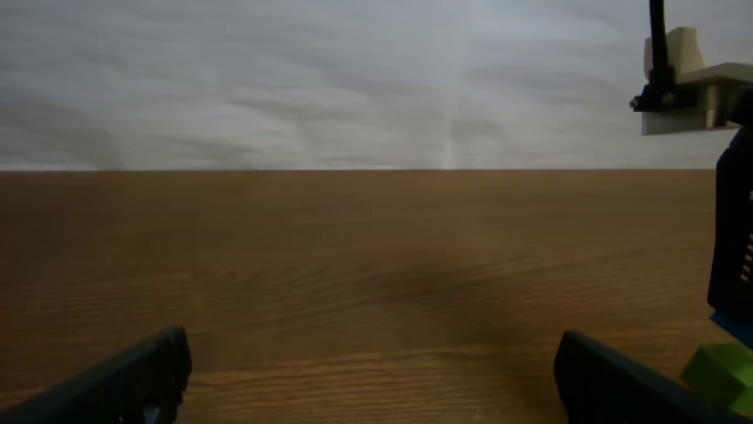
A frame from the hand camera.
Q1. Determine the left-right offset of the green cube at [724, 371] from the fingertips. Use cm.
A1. right by 20.0 cm

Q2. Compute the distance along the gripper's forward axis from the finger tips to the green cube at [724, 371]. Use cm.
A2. approx. 9.7 cm

